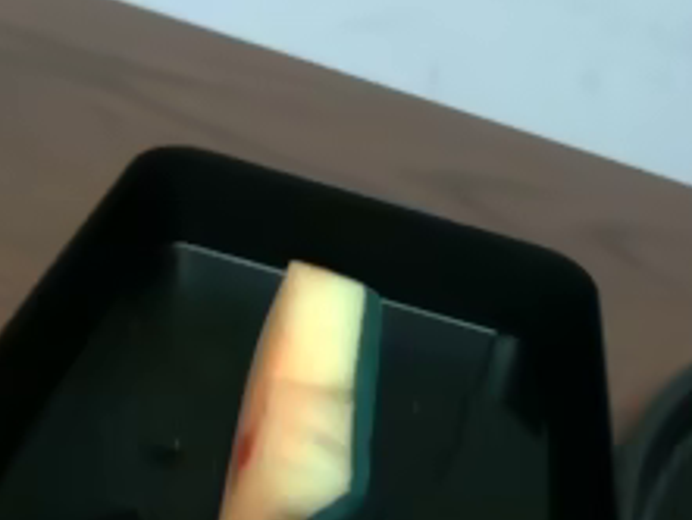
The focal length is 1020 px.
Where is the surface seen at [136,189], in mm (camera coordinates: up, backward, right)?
(27, -405, -80)

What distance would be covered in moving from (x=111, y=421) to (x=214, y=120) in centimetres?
23.7

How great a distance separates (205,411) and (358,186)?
19.4 cm

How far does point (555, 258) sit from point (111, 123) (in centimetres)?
23.3

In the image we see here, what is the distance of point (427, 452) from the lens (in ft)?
1.189

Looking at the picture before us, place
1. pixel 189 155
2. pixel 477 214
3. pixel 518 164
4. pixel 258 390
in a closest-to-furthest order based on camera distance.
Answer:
pixel 258 390 < pixel 189 155 < pixel 477 214 < pixel 518 164

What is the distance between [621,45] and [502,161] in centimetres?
10.1

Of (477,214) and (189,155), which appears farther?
(477,214)

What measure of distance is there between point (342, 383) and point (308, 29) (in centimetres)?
37.4

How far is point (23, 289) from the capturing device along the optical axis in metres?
0.391

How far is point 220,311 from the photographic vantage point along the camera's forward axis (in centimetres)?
40.3

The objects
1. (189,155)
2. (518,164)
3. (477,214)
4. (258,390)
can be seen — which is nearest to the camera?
(258,390)

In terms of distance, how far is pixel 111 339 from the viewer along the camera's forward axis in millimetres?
376

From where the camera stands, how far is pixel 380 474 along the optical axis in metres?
0.348

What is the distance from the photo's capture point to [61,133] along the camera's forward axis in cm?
49.5

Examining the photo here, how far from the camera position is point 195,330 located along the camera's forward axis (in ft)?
1.280

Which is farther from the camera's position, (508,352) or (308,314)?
(508,352)

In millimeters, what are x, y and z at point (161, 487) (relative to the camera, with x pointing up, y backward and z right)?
(-71, -323, -57)

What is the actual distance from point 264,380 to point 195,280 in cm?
12.3

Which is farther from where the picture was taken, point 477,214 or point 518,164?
point 518,164

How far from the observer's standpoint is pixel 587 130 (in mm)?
621

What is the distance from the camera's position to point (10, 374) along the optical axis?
312 mm

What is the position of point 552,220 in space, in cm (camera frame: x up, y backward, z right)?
(2.1, -53.3, 11.0)
